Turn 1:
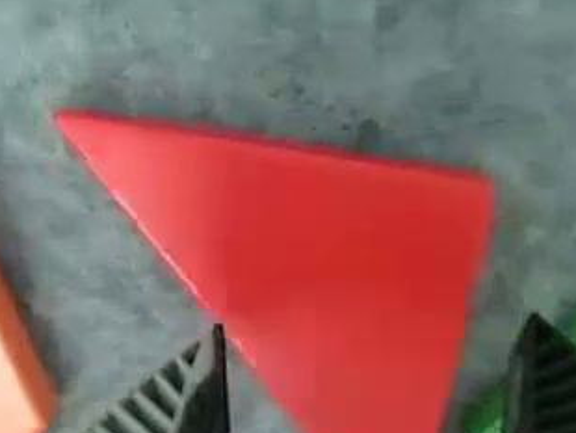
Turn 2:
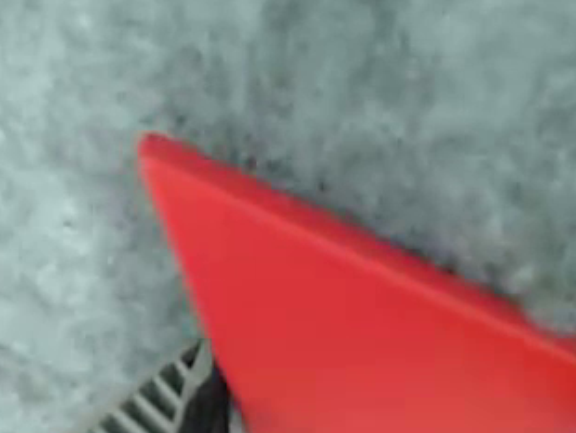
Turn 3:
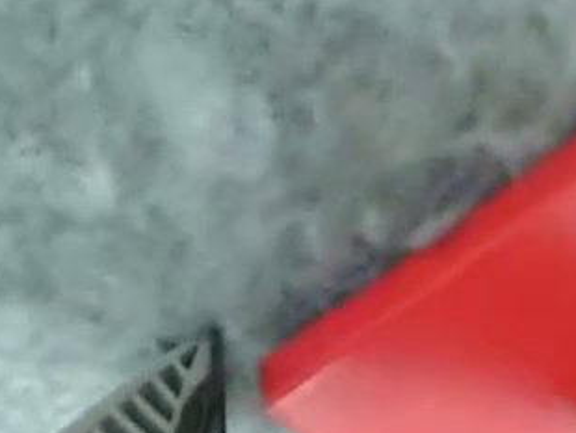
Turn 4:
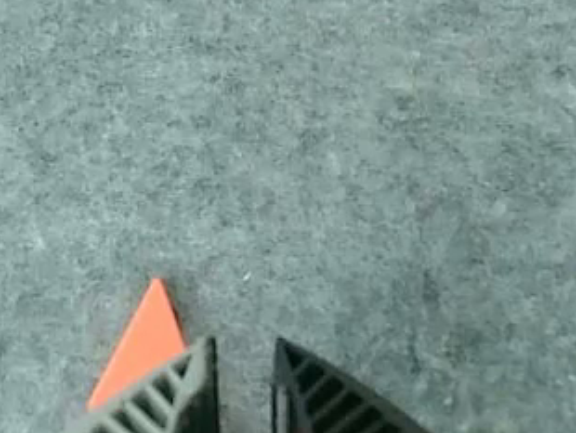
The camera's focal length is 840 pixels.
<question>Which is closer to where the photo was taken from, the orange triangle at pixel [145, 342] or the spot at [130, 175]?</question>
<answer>orange triangle at pixel [145, 342]</answer>
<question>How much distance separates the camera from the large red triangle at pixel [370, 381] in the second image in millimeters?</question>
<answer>108</answer>
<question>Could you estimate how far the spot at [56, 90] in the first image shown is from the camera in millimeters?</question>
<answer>131</answer>
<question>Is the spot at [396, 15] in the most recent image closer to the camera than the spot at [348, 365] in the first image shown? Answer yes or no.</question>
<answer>no</answer>
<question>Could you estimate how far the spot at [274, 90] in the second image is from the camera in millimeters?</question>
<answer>97</answer>
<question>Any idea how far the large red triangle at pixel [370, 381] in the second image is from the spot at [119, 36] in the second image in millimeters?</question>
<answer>52</answer>
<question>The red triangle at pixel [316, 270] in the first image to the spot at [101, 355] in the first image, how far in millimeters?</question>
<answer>40</answer>
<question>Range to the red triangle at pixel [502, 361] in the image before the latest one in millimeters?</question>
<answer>106</answer>
